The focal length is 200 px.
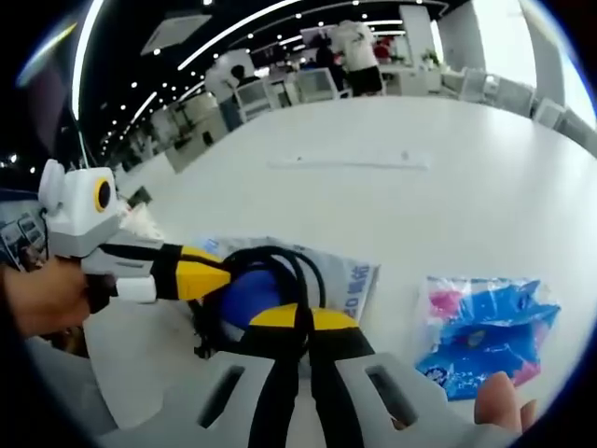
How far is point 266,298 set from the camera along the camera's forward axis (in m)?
0.137

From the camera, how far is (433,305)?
0.124 m

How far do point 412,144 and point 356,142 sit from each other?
0.113 metres

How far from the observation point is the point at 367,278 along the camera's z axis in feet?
0.486

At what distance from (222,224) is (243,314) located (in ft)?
0.593

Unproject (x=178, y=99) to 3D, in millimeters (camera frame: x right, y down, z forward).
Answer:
(-3137, -3039, 3569)

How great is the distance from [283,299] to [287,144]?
15.99 inches

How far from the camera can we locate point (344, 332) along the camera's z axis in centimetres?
8.2

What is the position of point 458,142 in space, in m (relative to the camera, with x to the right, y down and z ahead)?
(0.313, -0.157, 0.285)

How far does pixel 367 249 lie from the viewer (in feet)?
0.615

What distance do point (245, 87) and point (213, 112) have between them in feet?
8.527

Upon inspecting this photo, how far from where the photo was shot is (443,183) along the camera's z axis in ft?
0.720

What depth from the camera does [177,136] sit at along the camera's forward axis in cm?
401.7

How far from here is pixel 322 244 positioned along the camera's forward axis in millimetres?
210

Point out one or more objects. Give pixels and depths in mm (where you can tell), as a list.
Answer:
- blue bag (485, 336)
- black cable (280, 267)
- white packet (350, 280): 158 mm

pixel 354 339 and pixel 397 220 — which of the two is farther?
pixel 397 220

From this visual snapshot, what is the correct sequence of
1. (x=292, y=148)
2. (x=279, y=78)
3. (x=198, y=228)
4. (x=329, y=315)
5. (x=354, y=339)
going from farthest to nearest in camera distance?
(x=279, y=78) > (x=292, y=148) > (x=198, y=228) > (x=329, y=315) > (x=354, y=339)

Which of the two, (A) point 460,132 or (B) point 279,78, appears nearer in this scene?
(A) point 460,132
